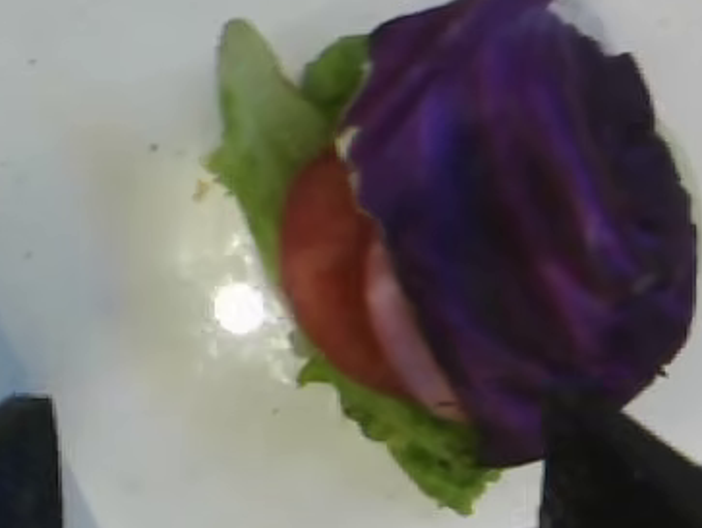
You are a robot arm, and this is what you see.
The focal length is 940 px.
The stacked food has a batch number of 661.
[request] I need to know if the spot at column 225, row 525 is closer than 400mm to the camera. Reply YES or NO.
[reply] YES
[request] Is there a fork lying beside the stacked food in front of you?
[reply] No, there is no fork beside the food.
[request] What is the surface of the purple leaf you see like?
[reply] Wrinkled, with raised ridges
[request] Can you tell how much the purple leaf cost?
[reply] No, I can't tell its price from the photo.
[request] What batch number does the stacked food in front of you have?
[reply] The stacked food's batch number is 661.
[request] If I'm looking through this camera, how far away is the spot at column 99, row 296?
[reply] ~229mm
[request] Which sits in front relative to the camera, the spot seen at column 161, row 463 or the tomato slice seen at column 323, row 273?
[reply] the tomato slice
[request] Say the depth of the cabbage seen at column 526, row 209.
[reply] ~182mm
